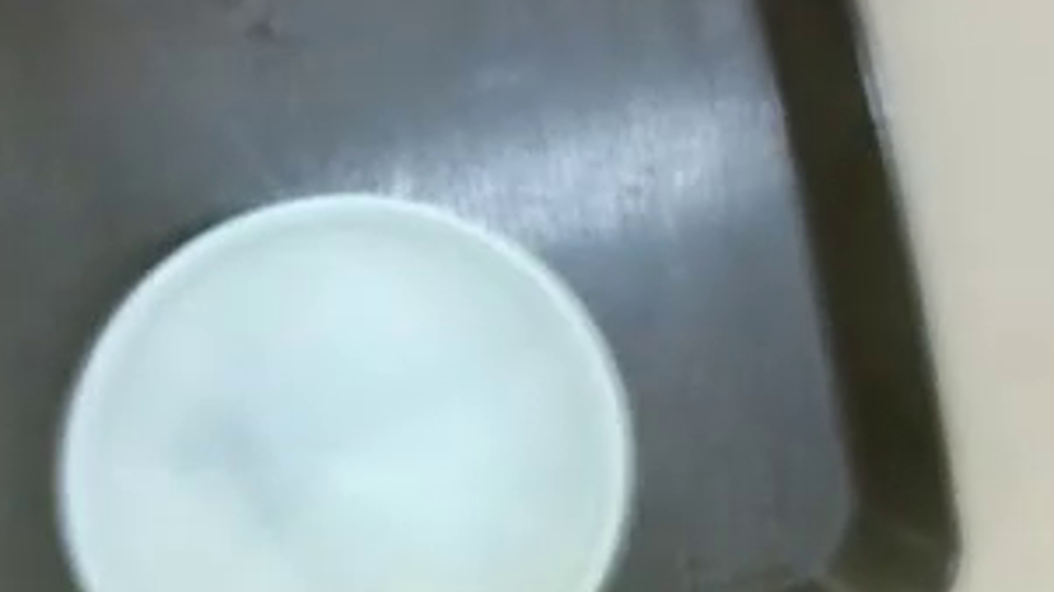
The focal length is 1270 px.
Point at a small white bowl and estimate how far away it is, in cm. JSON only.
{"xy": [344, 474], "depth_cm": 29.7}
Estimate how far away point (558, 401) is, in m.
0.27
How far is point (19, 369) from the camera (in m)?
0.29
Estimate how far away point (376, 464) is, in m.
0.30
